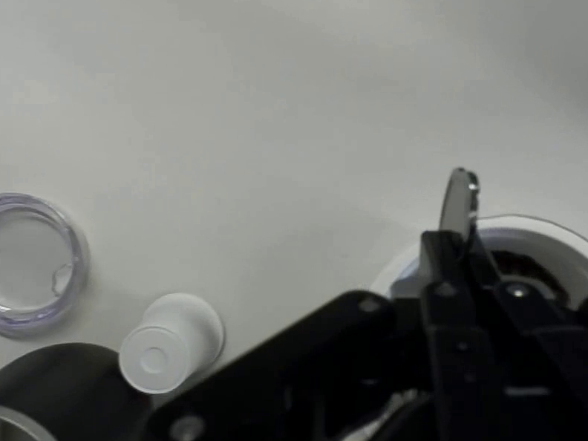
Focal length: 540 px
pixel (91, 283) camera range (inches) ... 13.5
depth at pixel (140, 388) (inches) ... 11.6
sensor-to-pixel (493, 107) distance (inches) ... 12.4
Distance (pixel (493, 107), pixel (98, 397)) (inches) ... 10.5
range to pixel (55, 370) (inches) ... 11.0
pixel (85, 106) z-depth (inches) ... 13.3
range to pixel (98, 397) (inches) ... 10.9
